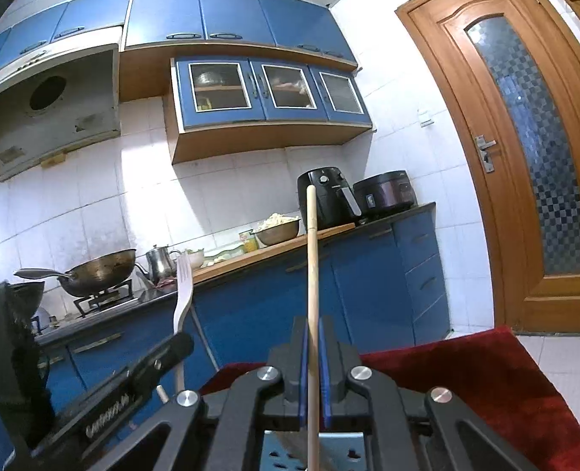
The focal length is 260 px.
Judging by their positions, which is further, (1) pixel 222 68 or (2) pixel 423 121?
(2) pixel 423 121

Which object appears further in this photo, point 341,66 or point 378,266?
point 341,66

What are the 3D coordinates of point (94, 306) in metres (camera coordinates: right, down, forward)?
(-0.645, 0.210, 0.650)

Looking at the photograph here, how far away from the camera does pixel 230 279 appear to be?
683 mm

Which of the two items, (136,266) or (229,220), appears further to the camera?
(229,220)

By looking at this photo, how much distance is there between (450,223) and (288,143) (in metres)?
0.978

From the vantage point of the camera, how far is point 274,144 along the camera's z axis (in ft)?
4.425

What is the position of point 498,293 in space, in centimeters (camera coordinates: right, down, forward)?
(106.1, 27.8, 99.6)

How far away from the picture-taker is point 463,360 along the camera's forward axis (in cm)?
27.5

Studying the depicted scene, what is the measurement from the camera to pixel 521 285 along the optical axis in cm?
88.0

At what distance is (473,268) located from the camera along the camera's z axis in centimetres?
111.6

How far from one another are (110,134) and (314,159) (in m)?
1.159

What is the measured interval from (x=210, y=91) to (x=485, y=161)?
1264 mm

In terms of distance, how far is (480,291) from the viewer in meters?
1.094

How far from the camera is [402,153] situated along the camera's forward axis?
1.324 m

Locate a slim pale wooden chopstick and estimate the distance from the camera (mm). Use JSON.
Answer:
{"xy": [312, 268], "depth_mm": 136}

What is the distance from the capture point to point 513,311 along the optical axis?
36.31 inches

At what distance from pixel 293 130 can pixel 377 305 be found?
0.891 m
